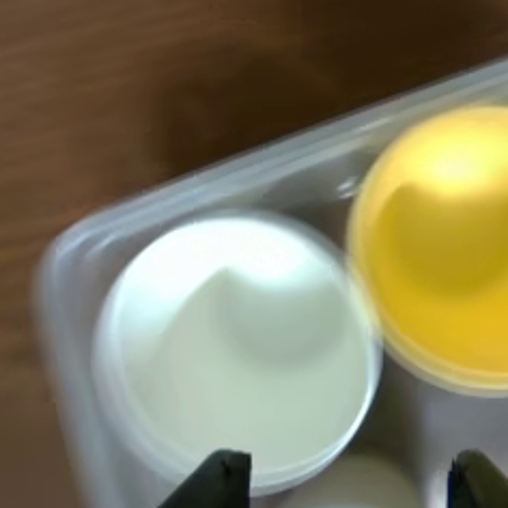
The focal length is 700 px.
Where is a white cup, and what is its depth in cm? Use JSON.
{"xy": [237, 332], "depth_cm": 19.7}
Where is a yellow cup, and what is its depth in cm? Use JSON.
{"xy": [491, 235], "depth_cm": 20.9}
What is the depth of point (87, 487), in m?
0.292
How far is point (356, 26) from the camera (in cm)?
27.5
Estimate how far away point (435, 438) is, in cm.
28.1
